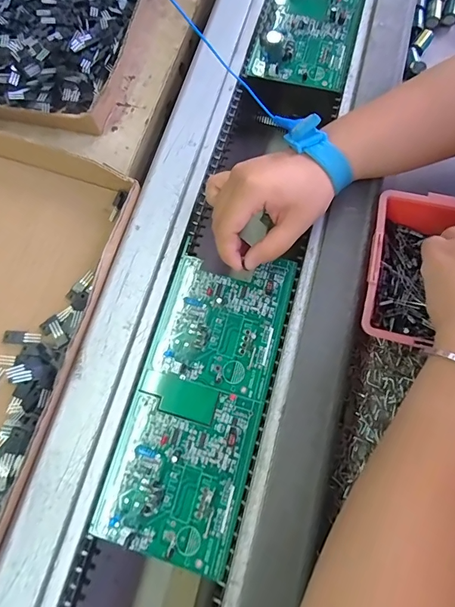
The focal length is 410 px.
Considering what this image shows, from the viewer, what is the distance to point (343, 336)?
12.13 inches

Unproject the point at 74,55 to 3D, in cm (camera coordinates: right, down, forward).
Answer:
(-15.1, -24.3, 37.0)

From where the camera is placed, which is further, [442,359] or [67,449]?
[67,449]

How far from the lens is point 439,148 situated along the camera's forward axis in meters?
0.294

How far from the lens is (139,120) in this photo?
38.5 cm

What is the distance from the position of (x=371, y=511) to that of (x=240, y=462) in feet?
0.333

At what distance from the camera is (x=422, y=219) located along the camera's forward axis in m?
0.332

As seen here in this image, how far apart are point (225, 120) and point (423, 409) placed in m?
0.286

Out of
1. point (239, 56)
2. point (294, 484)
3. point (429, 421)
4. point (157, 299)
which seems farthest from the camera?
point (239, 56)

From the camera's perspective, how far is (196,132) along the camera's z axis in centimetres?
34.7

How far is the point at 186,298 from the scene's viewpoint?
1.100ft

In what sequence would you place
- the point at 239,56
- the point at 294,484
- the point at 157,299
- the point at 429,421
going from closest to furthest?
1. the point at 429,421
2. the point at 294,484
3. the point at 157,299
4. the point at 239,56

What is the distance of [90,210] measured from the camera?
0.365 metres

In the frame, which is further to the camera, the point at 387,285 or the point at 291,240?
the point at 387,285

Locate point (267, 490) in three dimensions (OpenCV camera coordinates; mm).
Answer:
(27, 120, 297)

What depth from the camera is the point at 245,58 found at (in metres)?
0.367

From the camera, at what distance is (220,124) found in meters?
0.360

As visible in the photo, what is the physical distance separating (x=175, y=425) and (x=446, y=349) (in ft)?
0.631

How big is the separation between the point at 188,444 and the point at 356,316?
15.4 centimetres

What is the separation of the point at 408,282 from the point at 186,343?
7.45 inches

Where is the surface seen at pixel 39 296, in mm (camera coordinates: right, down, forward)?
(-155, -9, 349)

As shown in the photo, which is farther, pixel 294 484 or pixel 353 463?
pixel 353 463

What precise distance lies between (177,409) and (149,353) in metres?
0.047
